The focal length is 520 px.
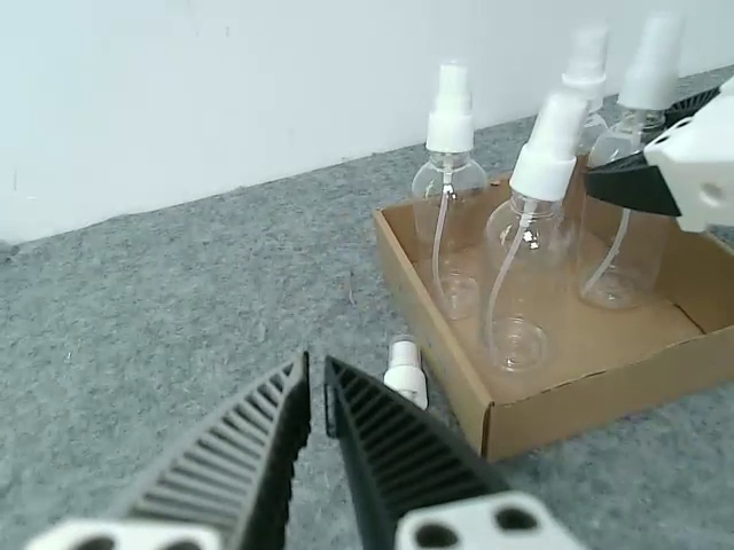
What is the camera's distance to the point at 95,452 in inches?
10.46

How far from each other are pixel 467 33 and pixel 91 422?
0.40m

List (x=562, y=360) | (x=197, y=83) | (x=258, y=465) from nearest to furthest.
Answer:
(x=258, y=465)
(x=562, y=360)
(x=197, y=83)

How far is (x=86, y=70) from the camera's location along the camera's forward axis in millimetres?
381

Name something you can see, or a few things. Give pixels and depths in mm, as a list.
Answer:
- white wall (231, 93): 413 mm

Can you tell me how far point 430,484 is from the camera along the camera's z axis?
0.280 feet

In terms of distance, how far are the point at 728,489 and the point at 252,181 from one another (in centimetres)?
39.5

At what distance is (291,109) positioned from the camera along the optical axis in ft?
1.43

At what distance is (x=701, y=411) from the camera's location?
0.772 ft

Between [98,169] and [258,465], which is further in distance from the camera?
[98,169]

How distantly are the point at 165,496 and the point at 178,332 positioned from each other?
0.25m

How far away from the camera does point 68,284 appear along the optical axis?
0.36m

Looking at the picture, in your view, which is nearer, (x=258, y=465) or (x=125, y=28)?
(x=258, y=465)

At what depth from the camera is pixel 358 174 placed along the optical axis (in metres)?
0.42

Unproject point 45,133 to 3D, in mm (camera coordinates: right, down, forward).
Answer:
(-248, -114, 401)

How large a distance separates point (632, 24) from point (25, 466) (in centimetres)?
56.2

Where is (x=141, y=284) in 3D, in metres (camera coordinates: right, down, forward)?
(-0.151, 0.003, 0.350)

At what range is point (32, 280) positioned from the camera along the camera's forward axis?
0.37 meters
